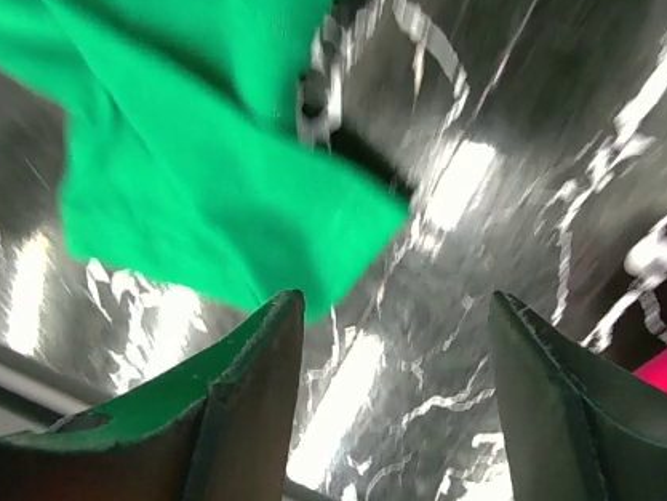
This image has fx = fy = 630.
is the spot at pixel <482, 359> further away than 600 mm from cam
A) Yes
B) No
B) No
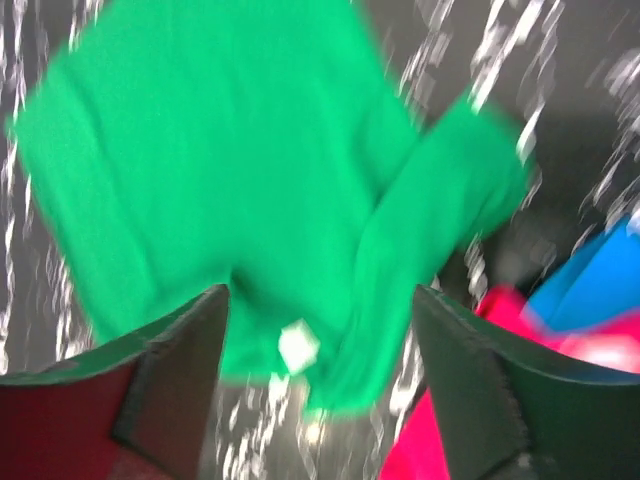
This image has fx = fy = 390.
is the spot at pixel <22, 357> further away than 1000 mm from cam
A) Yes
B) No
B) No
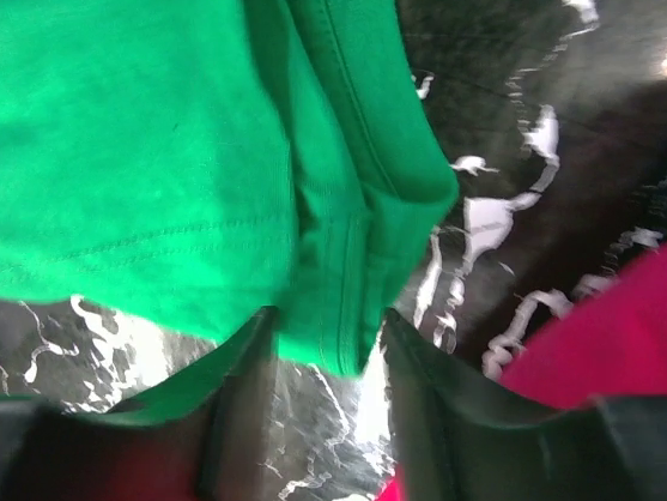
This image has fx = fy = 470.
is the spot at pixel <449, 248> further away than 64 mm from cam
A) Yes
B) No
A) Yes
